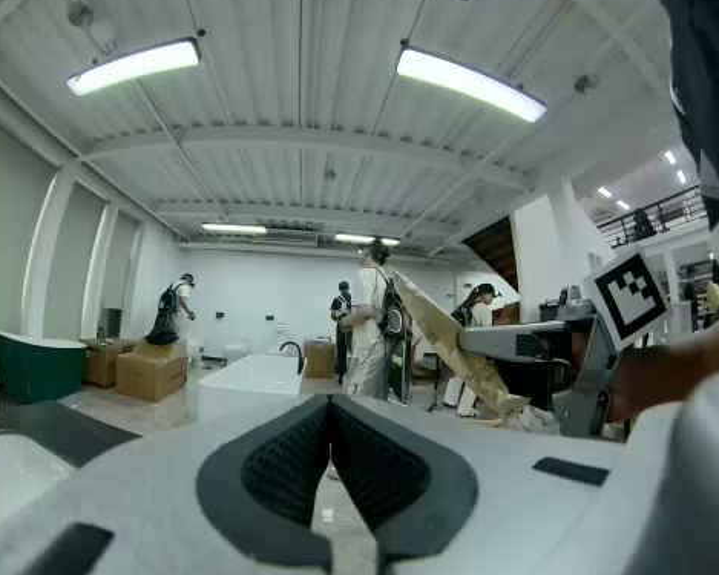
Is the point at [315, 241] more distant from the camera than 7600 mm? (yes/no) No
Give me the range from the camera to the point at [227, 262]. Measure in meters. About 4.754 m
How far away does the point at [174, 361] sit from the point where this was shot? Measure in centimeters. About 232.2 cm
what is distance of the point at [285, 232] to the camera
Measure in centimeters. About 441.0 cm
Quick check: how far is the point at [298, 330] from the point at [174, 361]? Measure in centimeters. About 282.2 cm
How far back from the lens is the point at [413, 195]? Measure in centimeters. About 331.1 cm
